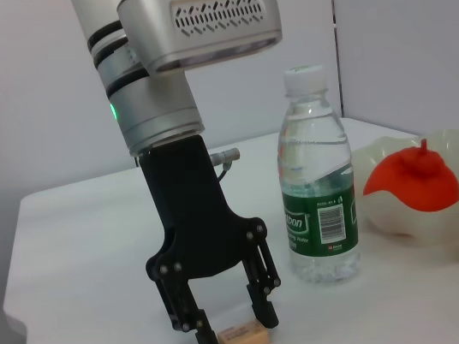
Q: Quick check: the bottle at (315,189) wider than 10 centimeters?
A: No.
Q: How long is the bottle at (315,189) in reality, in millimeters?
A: 176 millimeters.
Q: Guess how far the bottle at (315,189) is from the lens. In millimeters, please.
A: 406 millimeters.
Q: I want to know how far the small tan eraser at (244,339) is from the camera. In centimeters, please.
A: 36.7 centimeters.
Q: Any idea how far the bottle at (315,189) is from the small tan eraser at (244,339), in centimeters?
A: 12.7 centimeters.
